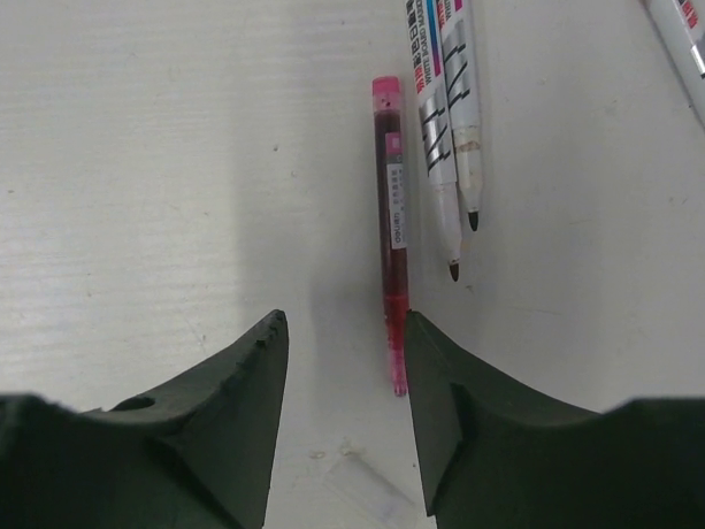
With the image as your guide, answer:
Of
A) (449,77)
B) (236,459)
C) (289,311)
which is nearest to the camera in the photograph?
(236,459)

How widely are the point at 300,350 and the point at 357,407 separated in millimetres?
33

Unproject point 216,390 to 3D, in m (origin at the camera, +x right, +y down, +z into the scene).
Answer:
(-0.024, 0.023, 0.080)

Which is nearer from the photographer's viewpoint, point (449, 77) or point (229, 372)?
point (229, 372)

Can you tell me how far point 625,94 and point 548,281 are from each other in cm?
7.1

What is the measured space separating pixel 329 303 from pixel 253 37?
0.100m

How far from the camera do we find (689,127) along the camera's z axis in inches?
6.29

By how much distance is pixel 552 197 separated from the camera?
0.540 feet

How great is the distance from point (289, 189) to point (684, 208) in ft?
0.481

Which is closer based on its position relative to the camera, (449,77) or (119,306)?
(449,77)

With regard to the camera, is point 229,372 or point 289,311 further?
point 289,311

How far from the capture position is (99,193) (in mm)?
167

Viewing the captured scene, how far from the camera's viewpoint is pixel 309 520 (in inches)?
7.40

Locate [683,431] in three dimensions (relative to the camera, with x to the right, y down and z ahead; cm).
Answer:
(2.5, 1.2, 3.3)

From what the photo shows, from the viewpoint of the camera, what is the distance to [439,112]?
15.3cm

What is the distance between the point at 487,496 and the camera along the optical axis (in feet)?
0.213

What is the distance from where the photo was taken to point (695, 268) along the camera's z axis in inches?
6.61

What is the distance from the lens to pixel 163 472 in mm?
54

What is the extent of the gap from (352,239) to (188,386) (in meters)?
0.097

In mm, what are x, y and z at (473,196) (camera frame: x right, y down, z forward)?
(43, -24, 160)

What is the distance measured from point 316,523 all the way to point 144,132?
172mm

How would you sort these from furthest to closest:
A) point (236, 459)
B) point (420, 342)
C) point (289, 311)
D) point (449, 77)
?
point (289, 311), point (449, 77), point (420, 342), point (236, 459)

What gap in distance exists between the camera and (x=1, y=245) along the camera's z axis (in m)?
0.171
